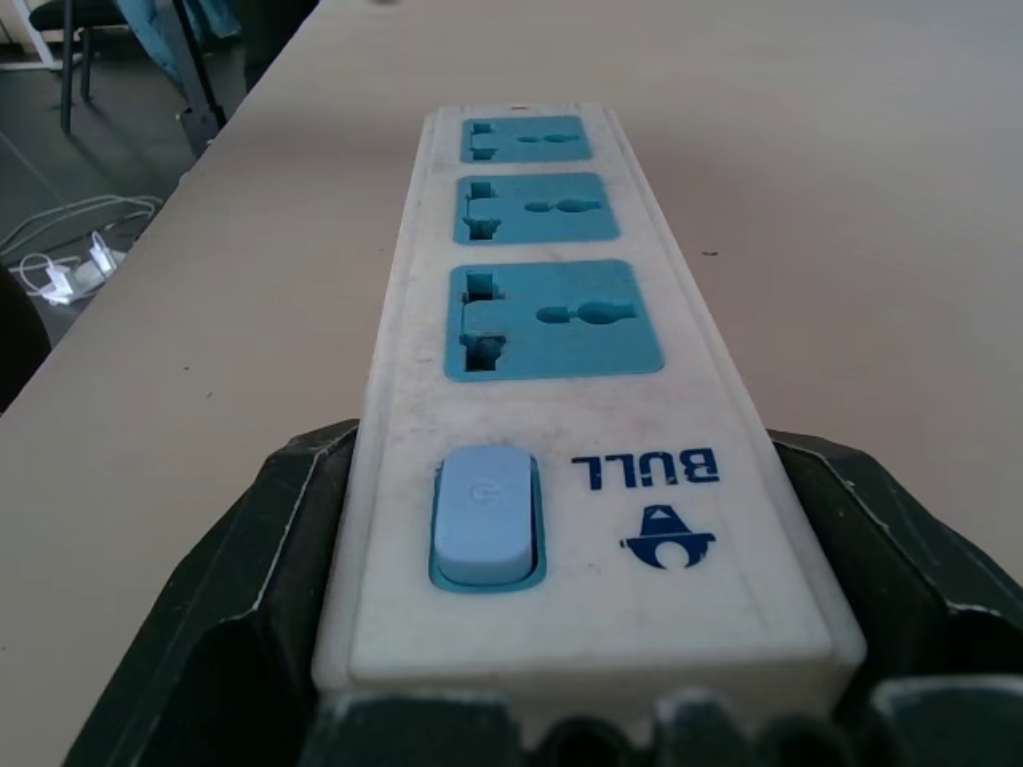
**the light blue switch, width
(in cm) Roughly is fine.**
1 cm

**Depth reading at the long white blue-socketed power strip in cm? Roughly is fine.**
7 cm

